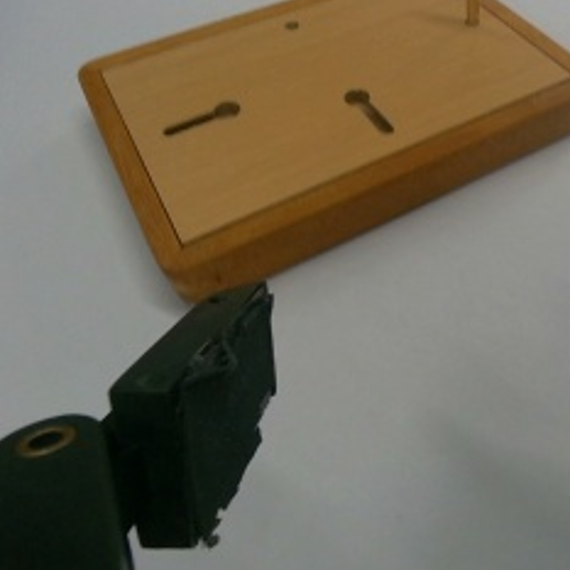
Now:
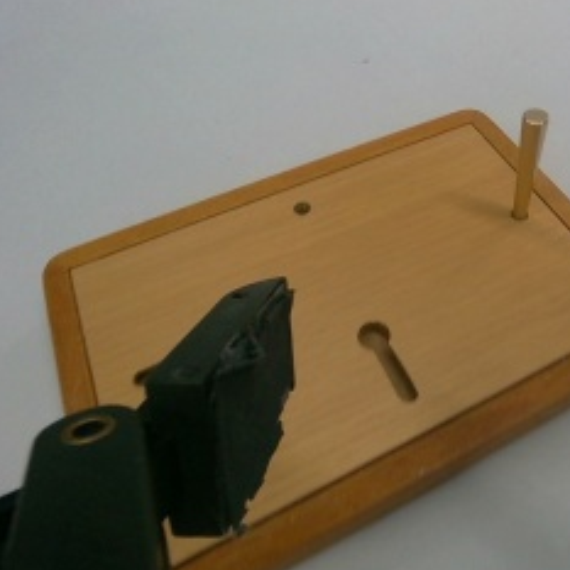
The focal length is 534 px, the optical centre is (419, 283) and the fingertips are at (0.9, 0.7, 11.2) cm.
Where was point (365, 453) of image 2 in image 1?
[354, 164]
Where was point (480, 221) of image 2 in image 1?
[439, 27]
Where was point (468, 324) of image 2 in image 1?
[432, 88]
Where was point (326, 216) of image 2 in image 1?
[313, 29]
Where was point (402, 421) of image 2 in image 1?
[383, 145]
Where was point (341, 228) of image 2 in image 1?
[325, 36]
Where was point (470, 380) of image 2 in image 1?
[435, 119]
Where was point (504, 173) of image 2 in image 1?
out of view
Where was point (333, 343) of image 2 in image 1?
[323, 104]
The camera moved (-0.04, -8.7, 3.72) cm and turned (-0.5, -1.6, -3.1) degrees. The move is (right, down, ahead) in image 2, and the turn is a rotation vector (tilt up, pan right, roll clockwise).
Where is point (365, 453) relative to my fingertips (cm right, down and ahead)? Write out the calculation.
In image 1: (354, 164)
Lens distortion: small
Corrected for the turn = (354, 164) rotated by (0.5, 1.6, 3.1) degrees = (376, 157)
Parallax in y = 157 − 453 = -296 px
Pixels from centre = 157 − 283 = -126 px
Depth = (focal length × move down − pixels from centre × move ahead) ÷ parallax = (534 × (-8.7) − (-126) × 3.72) ÷ (-296) = (-4645.8 − (-468.72)) ÷ (-296) = -4177.08 ÷ (-296) = 14.1 cm
Right of the camera = (x − centre x) × depth ÷ focal length = (365 − 419) × 14.1 ÷ 534 = -1.4 cm
Down from the camera = (y − centre y) × depth ÷ focal length = (453 − 283) × 14.1 ÷ 534 = 4.5 cm
From the fingertips = (right, down, depth) − fingertips = (-1.4, 4.5, 14.1) − (0.9, 0.7, 11.2) = (-2.3, 3.8, 2.9) cm
Between the fingers? no
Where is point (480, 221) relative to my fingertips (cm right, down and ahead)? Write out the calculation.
In image 1: (439, 27)
Lens distortion: small
Corrected for the turn = (439, 27) rotated by (0.5, 1.6, 3.1) degrees = (468, 23)
Parallax in y = 23 − 221 = -198 px
Pixels from centre = 23 − 283 = -260 px
Depth = (focal length × move down − pixels from centre × move ahead) ÷ parallax = (534 × (-8.7) − (-260) × 3.72) ÷ (-198) = (-4645.8 − (-967.2)) ÷ (-198) = -3678.6 ÷ (-198) = 18.6 cm
Right of the camera = (x − centre x) × depth ÷ focal length = (480 − 419) × 18.6 ÷ 534 = 2.1 cm
Down from the camera = (y − centre y) × depth ÷ focal length = (221 − 283) × 18.6 ÷ 534 = -2.2 cm
From the fingertips = (right, down, depth) − fingertips = (2.1, -2.2, 18.6) − (0.9, 0.7, 11.2) = (1.2, -2.9, 7.4) cm
Between the fingers? no
